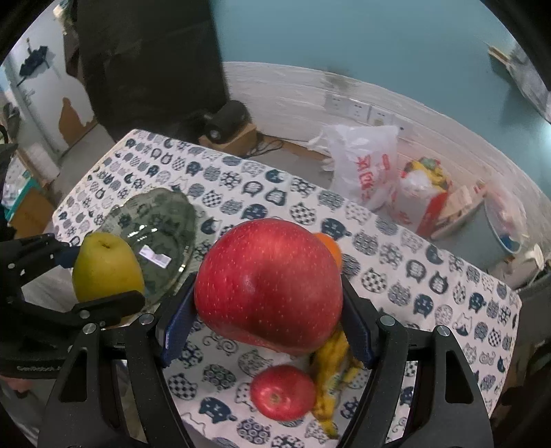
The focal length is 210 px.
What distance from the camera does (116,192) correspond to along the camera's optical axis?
1.424 feet

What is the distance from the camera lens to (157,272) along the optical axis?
304 millimetres

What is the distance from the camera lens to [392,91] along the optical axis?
19.73 inches

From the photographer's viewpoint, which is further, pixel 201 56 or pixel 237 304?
pixel 201 56

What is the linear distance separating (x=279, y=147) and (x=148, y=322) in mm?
1008

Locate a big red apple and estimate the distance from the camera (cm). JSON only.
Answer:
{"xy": [272, 283], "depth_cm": 7.1}

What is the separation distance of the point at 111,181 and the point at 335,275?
59.7cm

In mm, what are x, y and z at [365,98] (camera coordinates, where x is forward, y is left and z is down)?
(582, -341, -430)

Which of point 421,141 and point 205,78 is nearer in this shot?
point 421,141

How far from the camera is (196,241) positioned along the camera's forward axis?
32.5 cm

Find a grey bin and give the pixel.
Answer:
(492, 236)

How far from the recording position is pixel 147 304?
10.62 inches

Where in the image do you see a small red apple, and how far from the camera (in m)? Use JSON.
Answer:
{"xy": [282, 391], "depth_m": 0.158}

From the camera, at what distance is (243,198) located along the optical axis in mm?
352

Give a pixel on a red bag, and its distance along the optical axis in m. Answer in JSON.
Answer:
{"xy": [430, 196], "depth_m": 0.463}

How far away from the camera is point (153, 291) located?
28.4cm

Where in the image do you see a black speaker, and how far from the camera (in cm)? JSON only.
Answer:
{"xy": [226, 119], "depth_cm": 83.5}

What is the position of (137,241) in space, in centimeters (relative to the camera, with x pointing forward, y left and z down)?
(34.9, 24.5, 3.4)

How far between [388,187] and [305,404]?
28.80 inches

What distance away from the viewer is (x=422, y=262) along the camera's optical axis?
0.260m

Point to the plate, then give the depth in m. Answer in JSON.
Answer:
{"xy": [155, 221], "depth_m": 0.372}

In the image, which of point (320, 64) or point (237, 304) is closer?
point (237, 304)

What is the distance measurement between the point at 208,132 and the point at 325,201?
2.364ft
